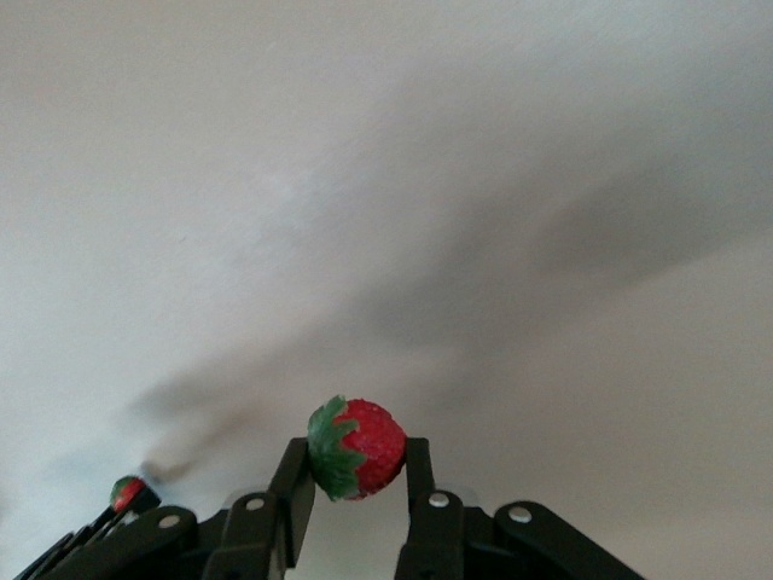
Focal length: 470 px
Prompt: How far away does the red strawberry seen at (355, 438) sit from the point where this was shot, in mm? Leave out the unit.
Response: 139

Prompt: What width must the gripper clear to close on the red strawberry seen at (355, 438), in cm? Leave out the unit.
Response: 2.9

